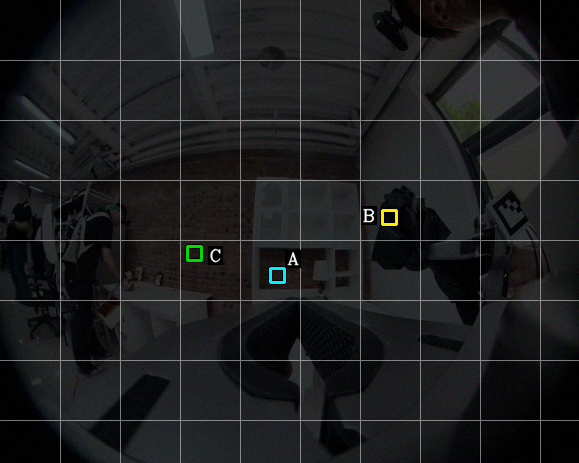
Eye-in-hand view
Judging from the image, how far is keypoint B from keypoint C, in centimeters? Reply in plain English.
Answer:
Estimated: 176 centimetres.
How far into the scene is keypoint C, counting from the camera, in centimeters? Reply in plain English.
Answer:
About 135 centimetres from the camera.
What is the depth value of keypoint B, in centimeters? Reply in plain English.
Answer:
Its depth is about 22 centimetres.
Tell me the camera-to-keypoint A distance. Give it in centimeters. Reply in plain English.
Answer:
Keypoint A sits about 141 centimetres away.
